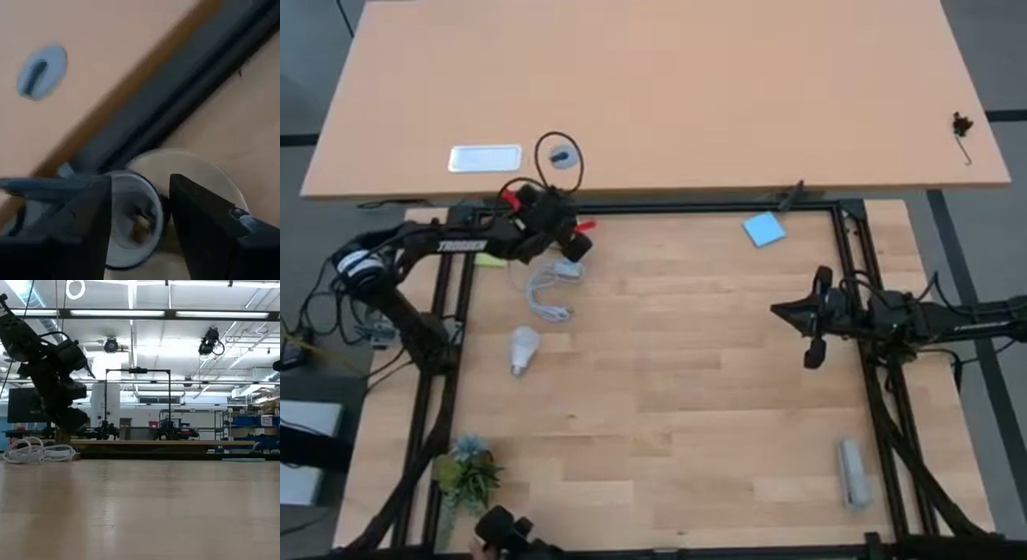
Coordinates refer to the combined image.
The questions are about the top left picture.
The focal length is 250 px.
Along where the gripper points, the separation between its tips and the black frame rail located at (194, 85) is 7.6 cm.
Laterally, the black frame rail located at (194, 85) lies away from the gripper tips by 4.1 cm right.
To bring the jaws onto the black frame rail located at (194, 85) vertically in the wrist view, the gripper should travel 3.3 cm up.
